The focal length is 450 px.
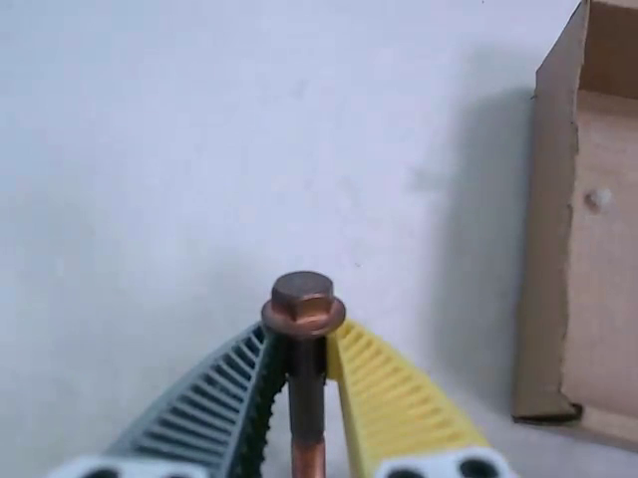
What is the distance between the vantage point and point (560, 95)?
0.199 metres

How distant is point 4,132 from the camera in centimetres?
21.2

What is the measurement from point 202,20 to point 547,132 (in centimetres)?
19.2

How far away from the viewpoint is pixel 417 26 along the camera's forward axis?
26.1 centimetres

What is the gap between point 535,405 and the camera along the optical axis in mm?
150

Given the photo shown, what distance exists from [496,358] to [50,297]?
0.587 ft

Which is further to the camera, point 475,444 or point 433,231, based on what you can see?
point 433,231

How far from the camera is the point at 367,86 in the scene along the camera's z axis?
24.0 cm

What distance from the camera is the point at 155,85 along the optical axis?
232 mm

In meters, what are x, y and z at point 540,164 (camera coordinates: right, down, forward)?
(0.100, -0.034, 0.205)

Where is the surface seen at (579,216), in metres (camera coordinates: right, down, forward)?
(0.117, -0.011, 0.203)

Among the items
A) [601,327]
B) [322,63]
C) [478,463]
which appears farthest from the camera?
[322,63]

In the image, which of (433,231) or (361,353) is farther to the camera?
(433,231)

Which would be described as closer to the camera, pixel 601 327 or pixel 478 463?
pixel 478 463

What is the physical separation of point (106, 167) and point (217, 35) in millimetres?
100

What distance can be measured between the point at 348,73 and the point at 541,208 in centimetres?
12.2

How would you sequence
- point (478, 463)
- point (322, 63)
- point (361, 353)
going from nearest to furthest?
point (478, 463), point (361, 353), point (322, 63)

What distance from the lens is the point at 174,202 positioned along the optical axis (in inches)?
7.93

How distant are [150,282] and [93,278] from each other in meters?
0.023

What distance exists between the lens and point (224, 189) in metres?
0.206

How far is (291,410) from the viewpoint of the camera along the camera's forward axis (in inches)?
5.10

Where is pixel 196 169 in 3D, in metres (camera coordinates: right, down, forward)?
(-0.057, -0.033, 0.210)

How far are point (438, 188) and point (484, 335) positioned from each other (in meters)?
0.071
